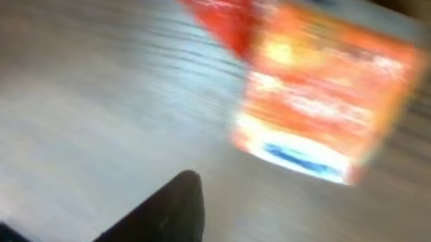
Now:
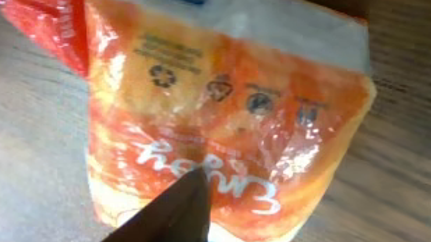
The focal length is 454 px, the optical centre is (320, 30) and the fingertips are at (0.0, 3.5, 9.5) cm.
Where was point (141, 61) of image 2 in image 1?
[304, 37]
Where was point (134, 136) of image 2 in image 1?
[289, 83]
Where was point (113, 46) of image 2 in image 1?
[288, 30]
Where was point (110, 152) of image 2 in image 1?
[269, 94]
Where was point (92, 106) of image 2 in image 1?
[262, 66]
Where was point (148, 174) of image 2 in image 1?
[290, 110]
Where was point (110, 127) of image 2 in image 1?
[276, 77]
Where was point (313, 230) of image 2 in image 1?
[381, 153]
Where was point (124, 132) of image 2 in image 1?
[284, 81]
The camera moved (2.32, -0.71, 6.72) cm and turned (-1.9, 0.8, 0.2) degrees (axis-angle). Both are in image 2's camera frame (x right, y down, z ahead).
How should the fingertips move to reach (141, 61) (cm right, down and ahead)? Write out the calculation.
In image 1: (304, 37)
Lens distortion: small
Corrected for the turn = (304, 37) rotated by (1.9, -0.8, -0.2) degrees = (298, 22)
Shift in x = 298 - 141 = 157 px
Pixels from centre = 298 - 320 = -22 px
Depth = (focal length × move right - pixels from centre × move ahead) / shift = (454 × 2.32 - (-22) × 6.72) / 157 = (1053.28 - (-147.84)) / 157 = 1201.12 / 157 = 7.7 cm
Right of the camera = (x - centre x) × depth / focal length = (141 - 320) × 7.7 / 454 = -3.0 cm
Down from the camera = (y - centre y) × depth / focal length = (61 - 30) × 7.7 / 454 = 0.5 cm
From the fingertips = (right, down, depth) - fingertips = (-3.0, 0.5, 7.7) - (0.0, 3.5, 9.5) = (-3.0, -3.0, -1.8) cm
Between the fingers? no
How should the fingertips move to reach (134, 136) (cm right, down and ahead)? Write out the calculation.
In image 1: (289, 83)
Lens distortion: small
Corrected for the turn = (289, 83) rotated by (1.9, -0.8, -0.2) degrees = (283, 68)
Shift in x = 283 - 134 = 149 px
Pixels from centre = 283 - 320 = -37 px
Depth = (focal length × move right - pixels from centre × move ahead) / shift = (454 × 2.32 - (-37) × 6.72) / 149 = (1053.28 - (-248.64)) / 149 = 1301.92 / 149 = 8.7 cm
Right of the camera = (x - centre x) × depth / focal length = (134 - 320) × 8.7 / 454 = -3.6 cm
Down from the camera = (y - centre y) × depth / focal length = (136 - 30) × 8.7 / 454 = 2.0 cm
From the fingertips = (right, down, depth) - fingertips = (-3.6, 2.0, 8.7) - (0.0, 3.5, 9.5) = (-3.6, -1.5, -0.8) cm
Between the fingers? maybe
